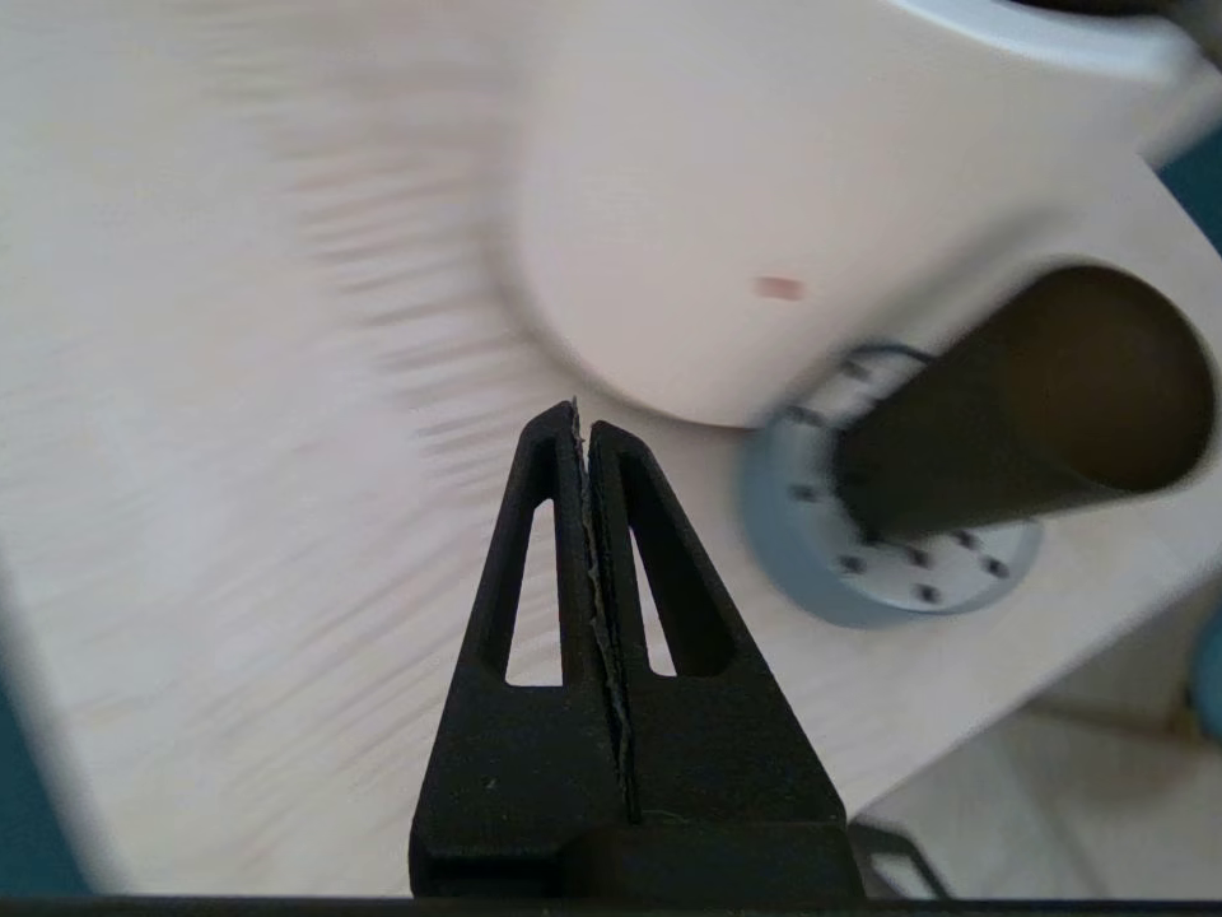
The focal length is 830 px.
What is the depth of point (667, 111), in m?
0.259
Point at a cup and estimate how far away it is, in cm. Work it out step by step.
Pixel: (1021, 406)
Edges: (996, 310), (1042, 514)
Apparent size = sqrt((1042 - 996)^2 + (514 - 310)^2) = 209 px
Real size ≈ 6.9 cm
Depth = focal length * real size / apparent size = 830 * 6.9 / 209 = 27.4 cm
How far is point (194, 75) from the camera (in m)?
0.435
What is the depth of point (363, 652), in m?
0.356
